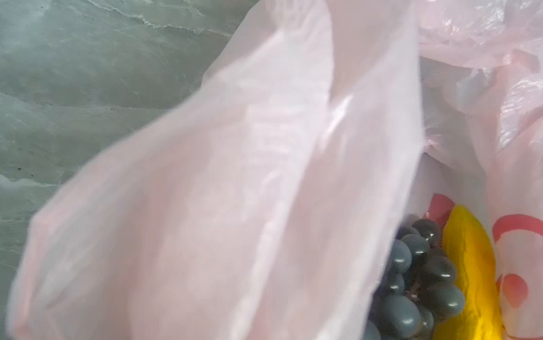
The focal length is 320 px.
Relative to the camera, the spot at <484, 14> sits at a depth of 9 in.
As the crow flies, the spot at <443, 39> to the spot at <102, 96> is 9 in.
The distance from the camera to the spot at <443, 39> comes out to 9 in.
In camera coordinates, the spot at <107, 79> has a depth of 9 in.
